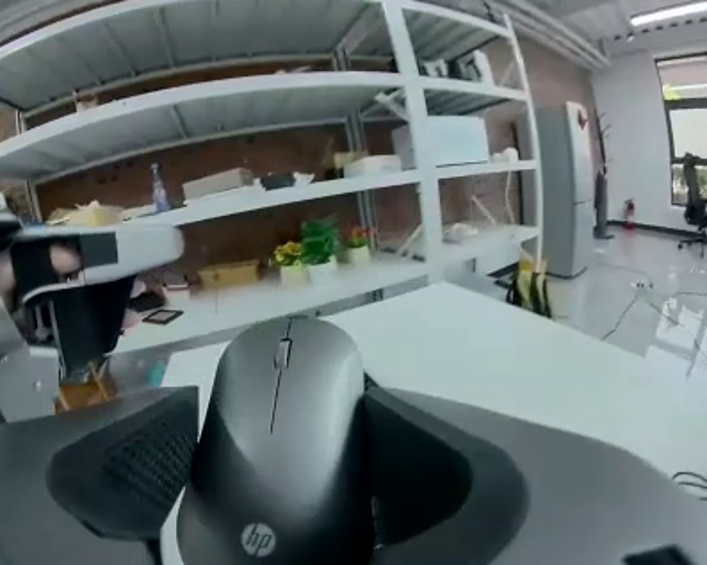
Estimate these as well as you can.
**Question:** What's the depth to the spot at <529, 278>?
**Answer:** It's roughly 1.563 m from the lens.

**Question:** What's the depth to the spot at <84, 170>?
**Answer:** It's roughly 0.930 m from the lens.

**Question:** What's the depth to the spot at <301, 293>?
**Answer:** It's roughly 1.102 m from the lens.

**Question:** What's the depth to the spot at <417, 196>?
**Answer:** It's roughly 2.011 m from the lens.

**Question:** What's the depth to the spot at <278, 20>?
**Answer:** It's roughly 0.890 m from the lens.

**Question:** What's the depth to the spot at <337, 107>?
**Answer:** It's roughly 1.265 m from the lens.

